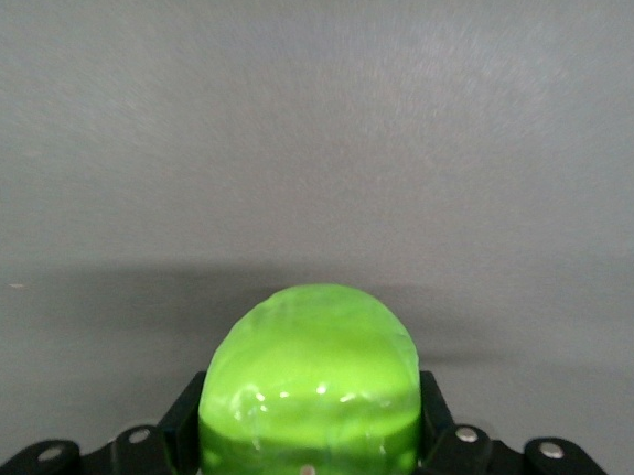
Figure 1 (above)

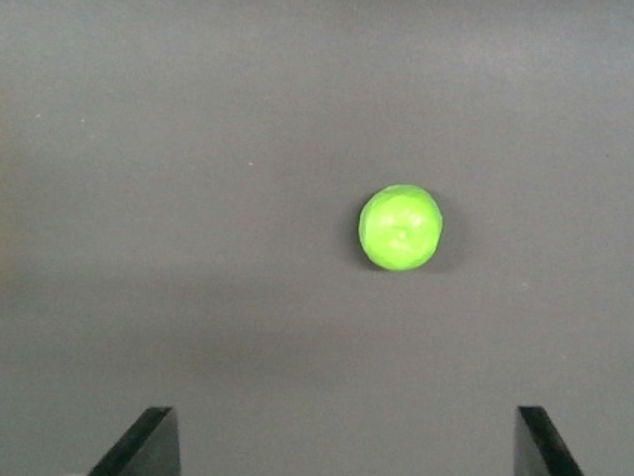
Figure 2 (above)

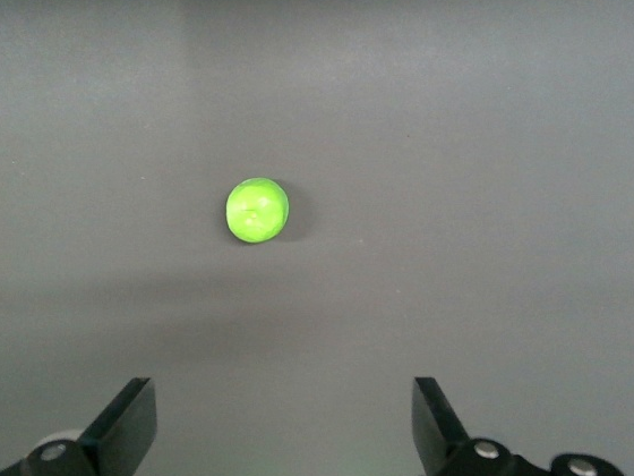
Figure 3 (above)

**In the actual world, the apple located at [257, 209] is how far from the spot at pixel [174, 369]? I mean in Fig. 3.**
about 280mm

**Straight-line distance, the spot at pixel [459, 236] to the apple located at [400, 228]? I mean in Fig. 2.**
about 93mm

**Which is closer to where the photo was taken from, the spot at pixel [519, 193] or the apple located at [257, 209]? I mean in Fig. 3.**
the apple located at [257, 209]

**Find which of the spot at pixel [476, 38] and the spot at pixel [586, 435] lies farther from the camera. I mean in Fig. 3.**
the spot at pixel [586, 435]

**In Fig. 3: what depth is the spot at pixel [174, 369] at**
about 611mm

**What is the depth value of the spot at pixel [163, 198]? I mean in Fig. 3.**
about 559mm

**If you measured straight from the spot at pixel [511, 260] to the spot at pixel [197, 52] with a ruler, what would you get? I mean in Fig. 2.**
about 358mm

